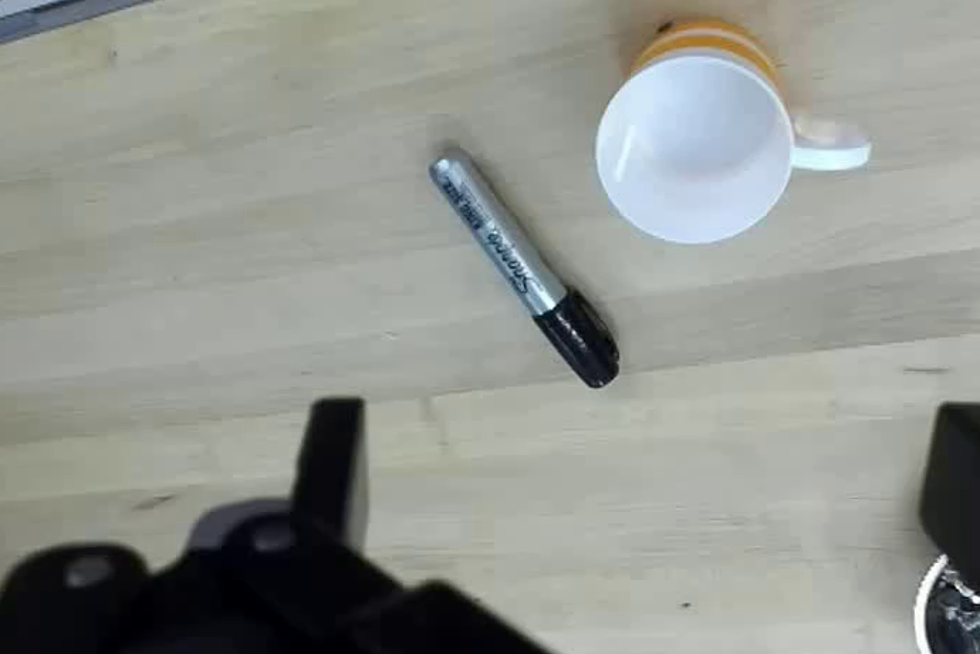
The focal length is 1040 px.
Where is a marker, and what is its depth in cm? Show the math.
Location: (565, 317)
Endpoints: (438, 158), (613, 377)
Size in pixels = sqrt((613 - 438)^2 + (377 - 158)^2) = 280 px
True size ≈ 13.8 cm
Depth = focal length * true size / size in pixels = 1040 * 13.8 / 280 = 51.3 cm
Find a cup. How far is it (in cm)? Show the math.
Location: (705, 140)
Endpoints: (644, 231), (778, 80)
Size in pixels = sqrt((778 - 644)^2 + (231 - 80)^2) = 202 px
True size ≈ 7.5 cm
Depth = focal length * true size / size in pixels = 1040 * 7.5 / 202 = 38.6 cm
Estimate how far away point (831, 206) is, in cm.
47.0
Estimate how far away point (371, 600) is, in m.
0.10
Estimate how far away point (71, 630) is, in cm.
9.8
